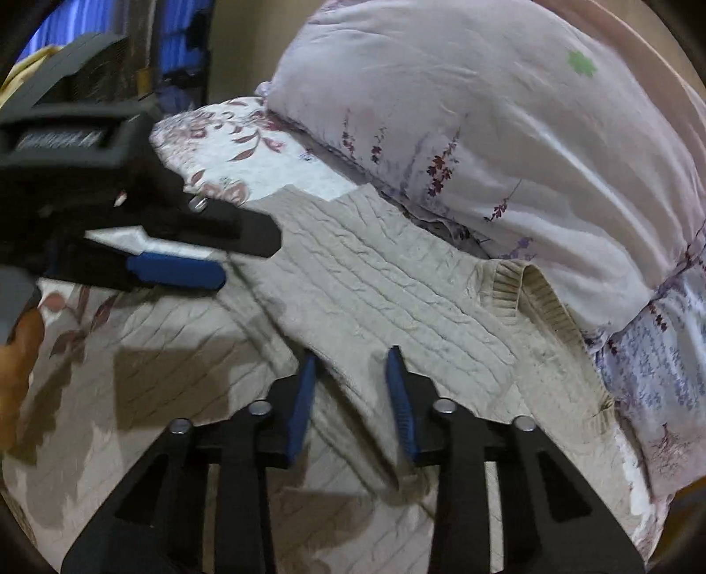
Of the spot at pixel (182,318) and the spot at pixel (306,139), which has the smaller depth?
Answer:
the spot at pixel (182,318)
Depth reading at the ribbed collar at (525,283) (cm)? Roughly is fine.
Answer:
19 cm
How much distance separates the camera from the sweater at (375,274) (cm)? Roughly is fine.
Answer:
18 cm
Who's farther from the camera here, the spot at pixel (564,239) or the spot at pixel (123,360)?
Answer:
the spot at pixel (564,239)
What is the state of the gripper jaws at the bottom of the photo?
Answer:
The gripper jaws are open, with a gap between them.
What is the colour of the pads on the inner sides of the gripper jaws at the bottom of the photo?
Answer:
Dark blue
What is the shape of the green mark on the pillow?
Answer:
The green mark has an irregular, roughly leaf-like shape with jagged edges.
